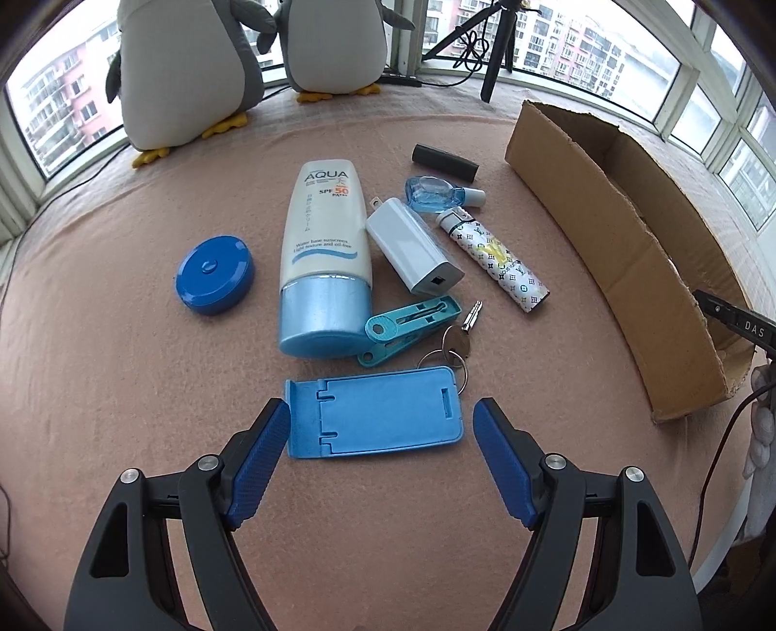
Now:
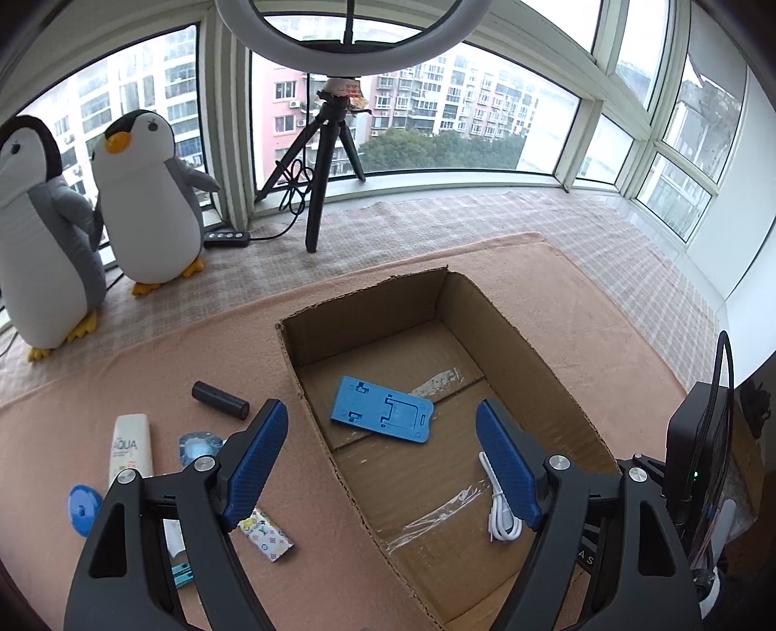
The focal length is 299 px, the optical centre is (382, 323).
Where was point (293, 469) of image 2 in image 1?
[529, 229]
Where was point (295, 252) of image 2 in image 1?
[472, 99]
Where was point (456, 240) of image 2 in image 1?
hidden
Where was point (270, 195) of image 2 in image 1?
[434, 60]
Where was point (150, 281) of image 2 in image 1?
[323, 89]
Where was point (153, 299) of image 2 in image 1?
[327, 103]
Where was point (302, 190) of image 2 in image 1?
[477, 55]
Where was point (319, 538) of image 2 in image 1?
[564, 294]
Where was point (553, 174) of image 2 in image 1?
[653, 122]
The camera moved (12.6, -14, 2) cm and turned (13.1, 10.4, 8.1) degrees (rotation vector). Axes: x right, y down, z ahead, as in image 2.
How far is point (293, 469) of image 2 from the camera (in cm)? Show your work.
Same point in image 1: (529, 229)
Lens distortion: too large to triangulate
Depth ≈ 19.5 cm
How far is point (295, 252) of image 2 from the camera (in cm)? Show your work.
Same point in image 1: (472, 99)
Lens distortion: too large to triangulate
Depth ≈ 35.3 cm
